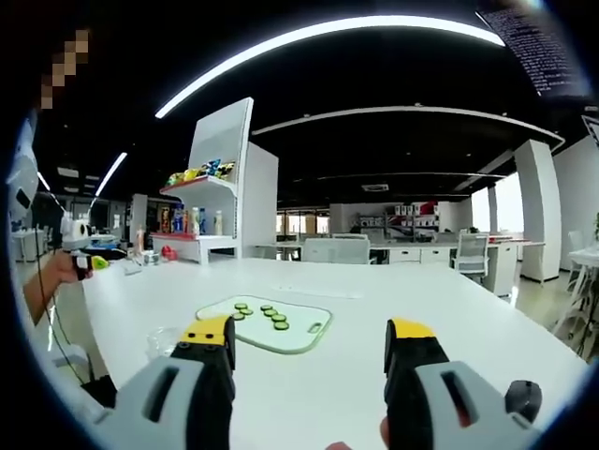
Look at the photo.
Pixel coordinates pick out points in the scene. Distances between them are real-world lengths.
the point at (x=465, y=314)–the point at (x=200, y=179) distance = 1.40 meters
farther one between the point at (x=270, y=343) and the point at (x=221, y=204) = the point at (x=221, y=204)
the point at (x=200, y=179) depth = 1.08 meters
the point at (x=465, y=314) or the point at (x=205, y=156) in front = the point at (x=465, y=314)
